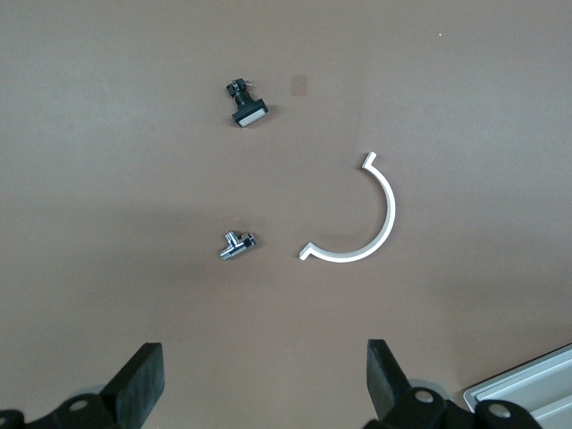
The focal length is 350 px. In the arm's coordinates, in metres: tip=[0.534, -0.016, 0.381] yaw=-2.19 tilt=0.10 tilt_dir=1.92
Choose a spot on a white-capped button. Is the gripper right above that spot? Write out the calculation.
White-capped button: at (246, 103)
Spot straight below the gripper: (296, 216)
Error right in the image ~ -0.070 m
Error up in the image ~ 0.171 m
Image right, in the arm's axes = (cos(yaw), sin(yaw)) = (cos(-2.19), sin(-2.19)) = (-0.580, -0.814)
Image up, in the arm's axes = (-sin(yaw), cos(yaw)) = (0.814, -0.580)
Move = error right * image right + error up * image up = -0.070 * (-0.580, -0.814) + 0.171 * (0.814, -0.580) = (0.180, -0.042) m
Target = tip + move = (0.534, -0.016) + (0.180, -0.042) = (0.714, -0.058) m
Length of the move = sqrt(0.180**2 + (-0.042)**2) = 0.185 m
Lined up (within 0.02 m)? 0.185 >= 0.02, so no
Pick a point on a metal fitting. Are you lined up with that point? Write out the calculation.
Metal fitting: at (235, 245)
Spot straight below the gripper: (296, 216)
Error right in the image ~ -0.094 m
Error up in the image ~ -0.041 m
Image right, in the arm's axes = (cos(yaw), sin(yaw)) = (cos(-2.19), sin(-2.19)) = (-0.580, -0.814)
Image up, in the arm's axes = (-sin(yaw), cos(yaw)) = (0.814, -0.580)
Move = error right * image right + error up * image up = -0.094 * (-0.580, -0.814) + (-0.041) * (0.814, -0.580) = (0.021, 0.100) m
Target = tip + move = (0.534, -0.016) + (0.021, 0.100) = (0.555, 0.084) m
Length of the move = sqrt(0.021**2 + 0.100**2) = 0.102 m
Lined up (within 0.02 m)? 0.102 >= 0.02, so no
